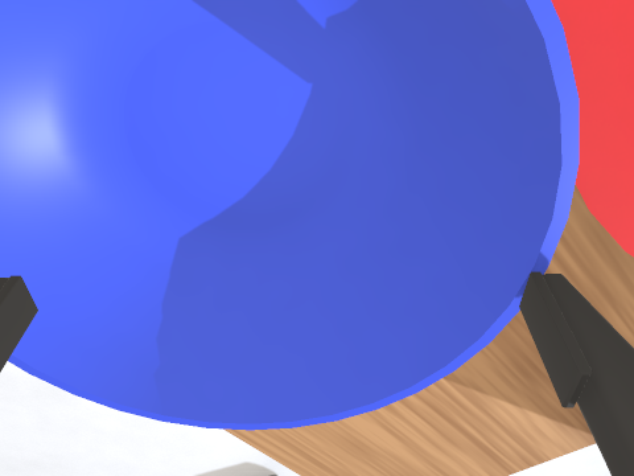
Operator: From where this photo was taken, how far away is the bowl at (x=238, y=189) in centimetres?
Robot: 14 cm
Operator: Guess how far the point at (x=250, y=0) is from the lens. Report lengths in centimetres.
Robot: 11 cm
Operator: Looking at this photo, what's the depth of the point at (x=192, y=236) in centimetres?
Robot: 15 cm
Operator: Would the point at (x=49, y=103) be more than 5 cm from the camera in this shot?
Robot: Yes
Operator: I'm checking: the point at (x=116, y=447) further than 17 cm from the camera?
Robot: Yes
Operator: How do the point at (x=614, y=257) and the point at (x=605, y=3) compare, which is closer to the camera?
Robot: The point at (x=605, y=3)
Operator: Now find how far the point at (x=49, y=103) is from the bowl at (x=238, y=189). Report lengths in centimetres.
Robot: 5 cm
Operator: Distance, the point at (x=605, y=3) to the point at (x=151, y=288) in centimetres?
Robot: 13 cm
